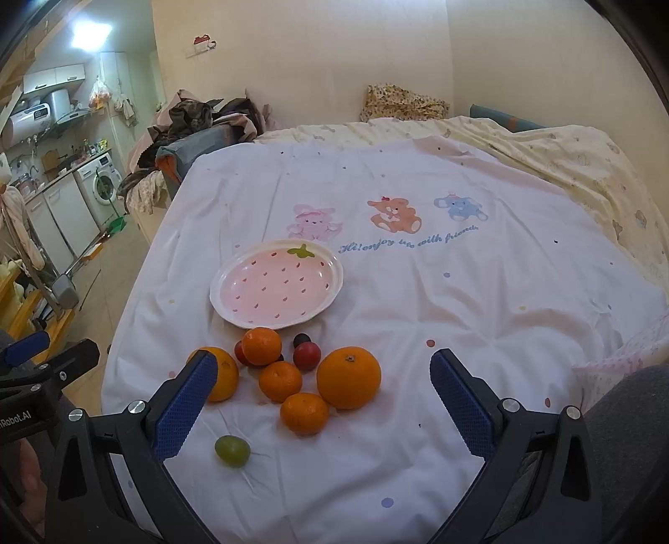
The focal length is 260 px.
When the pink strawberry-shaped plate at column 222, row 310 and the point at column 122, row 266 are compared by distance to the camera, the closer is the pink strawberry-shaped plate at column 222, row 310.
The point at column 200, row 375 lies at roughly 3.6 inches from the camera.
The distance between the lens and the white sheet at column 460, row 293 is 12.8 inches.
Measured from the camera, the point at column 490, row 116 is 40.0 inches away.
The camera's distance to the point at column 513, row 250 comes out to 14.2 inches.
